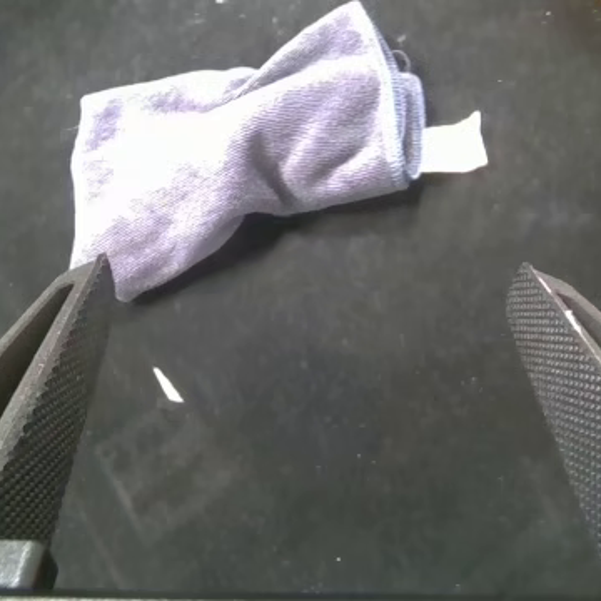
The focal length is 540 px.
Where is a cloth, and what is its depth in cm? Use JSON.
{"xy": [239, 142], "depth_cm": 23.1}
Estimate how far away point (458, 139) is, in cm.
24.9
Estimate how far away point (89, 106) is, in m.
0.30
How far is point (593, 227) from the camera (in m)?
0.22
